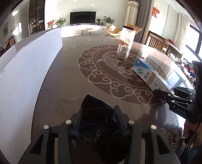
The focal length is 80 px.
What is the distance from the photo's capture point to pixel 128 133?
0.061m

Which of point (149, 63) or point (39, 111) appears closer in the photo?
point (39, 111)

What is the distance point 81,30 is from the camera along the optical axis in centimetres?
203.5

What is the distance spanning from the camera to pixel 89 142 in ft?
0.311

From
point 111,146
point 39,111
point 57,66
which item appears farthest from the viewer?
point 57,66

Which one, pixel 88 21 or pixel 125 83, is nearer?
pixel 125 83

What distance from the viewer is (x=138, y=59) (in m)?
0.193

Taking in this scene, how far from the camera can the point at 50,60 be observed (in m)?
0.189

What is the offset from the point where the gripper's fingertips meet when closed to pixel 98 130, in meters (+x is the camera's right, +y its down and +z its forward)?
(0.000, 0.019, -0.045)

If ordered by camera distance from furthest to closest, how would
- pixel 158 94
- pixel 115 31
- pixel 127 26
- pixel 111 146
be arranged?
1. pixel 115 31
2. pixel 127 26
3. pixel 158 94
4. pixel 111 146

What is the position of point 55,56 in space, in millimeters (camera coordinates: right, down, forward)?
(-155, -109, 231)

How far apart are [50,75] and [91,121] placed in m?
0.164

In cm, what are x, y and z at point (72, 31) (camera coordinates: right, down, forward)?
(-87.5, -188.2, 202.6)

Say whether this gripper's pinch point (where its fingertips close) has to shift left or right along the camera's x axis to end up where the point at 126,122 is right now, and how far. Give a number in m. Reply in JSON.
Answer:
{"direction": "right", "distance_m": 0.030}

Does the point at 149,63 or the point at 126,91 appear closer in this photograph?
the point at 126,91

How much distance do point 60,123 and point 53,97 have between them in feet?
0.187

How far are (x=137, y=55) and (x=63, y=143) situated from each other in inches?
15.06

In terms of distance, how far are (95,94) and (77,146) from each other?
103 millimetres

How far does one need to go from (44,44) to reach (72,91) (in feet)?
0.477

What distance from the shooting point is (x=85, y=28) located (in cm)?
189.6

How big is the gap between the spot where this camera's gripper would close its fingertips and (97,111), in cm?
3.9

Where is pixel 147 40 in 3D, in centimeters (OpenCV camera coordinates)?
(150.7, -144.9, 173.4)

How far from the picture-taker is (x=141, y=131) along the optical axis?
0.061 meters

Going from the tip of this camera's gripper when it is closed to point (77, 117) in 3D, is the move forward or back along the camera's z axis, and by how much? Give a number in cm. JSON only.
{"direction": "back", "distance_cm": 4.7}

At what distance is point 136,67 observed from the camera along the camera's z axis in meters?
0.206

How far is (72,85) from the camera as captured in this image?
0.160 metres

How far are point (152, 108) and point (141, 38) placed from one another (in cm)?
272.6
